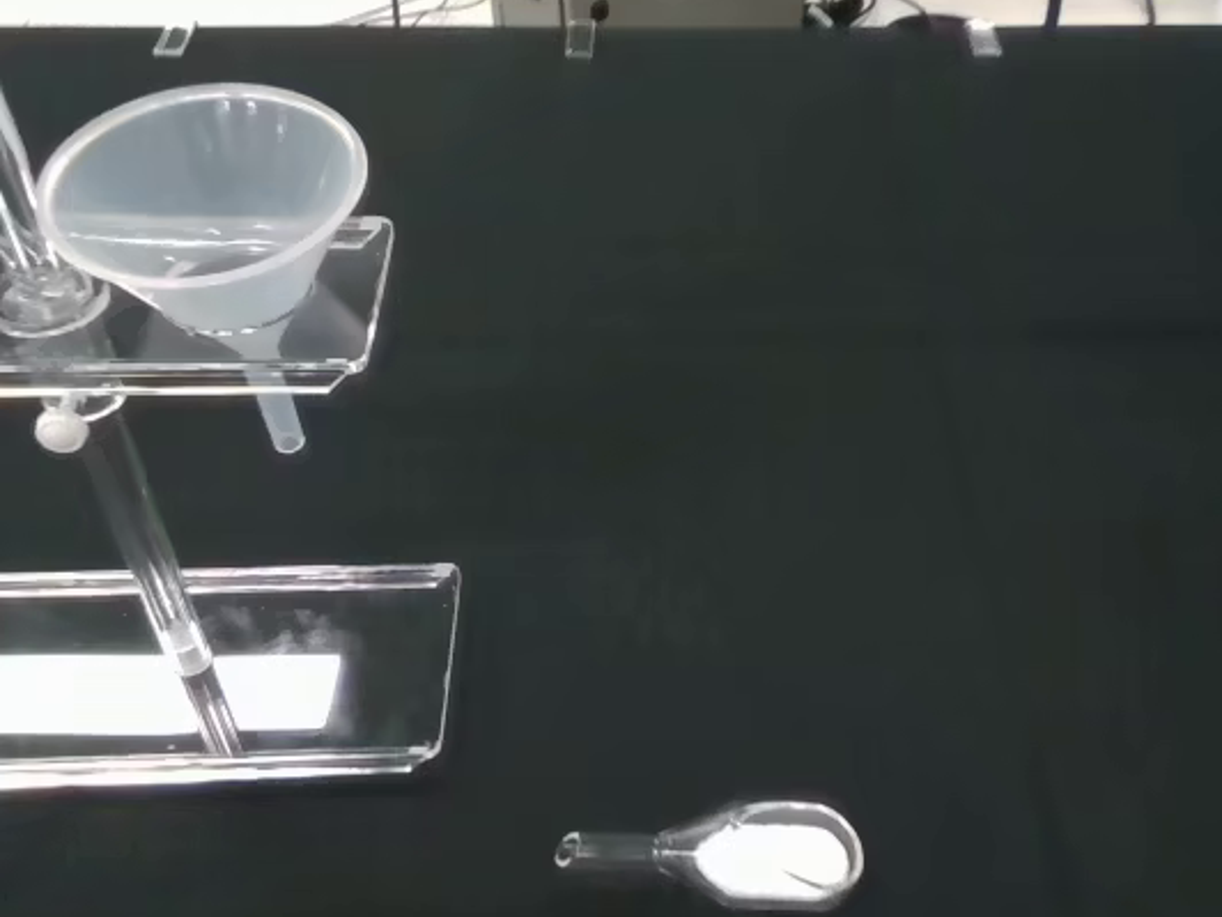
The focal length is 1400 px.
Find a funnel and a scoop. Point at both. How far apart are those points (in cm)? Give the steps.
Funnel: pixel (203, 205), depth ≈ 43.3 cm
Scoop: pixel (731, 858), depth ≈ 49.4 cm
Difference across the image ≈ 27.1 cm
Depth difference = 49.4 − 43.3 = 6.1 cm
Straight-line distance = √(difference across the image² + depth difference²) = √(27.1² + 6.1²) = 27.8 cm
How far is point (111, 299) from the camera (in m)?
0.42
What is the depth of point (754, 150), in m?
0.84
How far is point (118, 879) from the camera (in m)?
0.49
